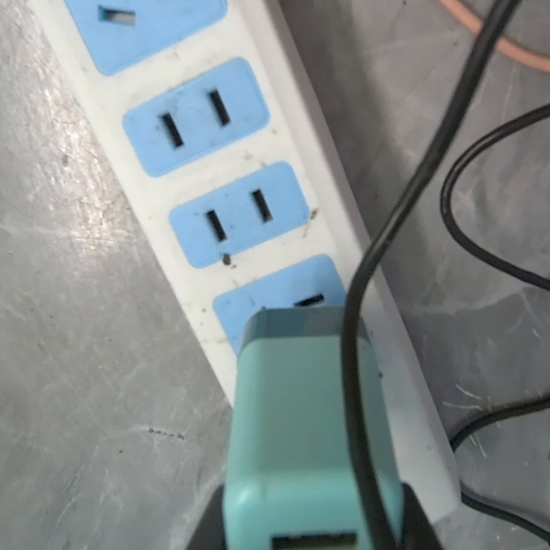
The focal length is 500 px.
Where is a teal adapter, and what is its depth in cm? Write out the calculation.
Position in the image: (297, 529)
Opposite edges: (223, 495), (354, 482)
Apparent span = √((354 - 223)² + (495 - 482)²) = 132 px
True span ≈ 1.8 cm
Distance = focal length × true span / apparent span = 500 × 1.8 / 132 = 6.8 cm
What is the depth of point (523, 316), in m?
0.158
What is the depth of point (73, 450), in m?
0.182
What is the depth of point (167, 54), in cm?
11.4
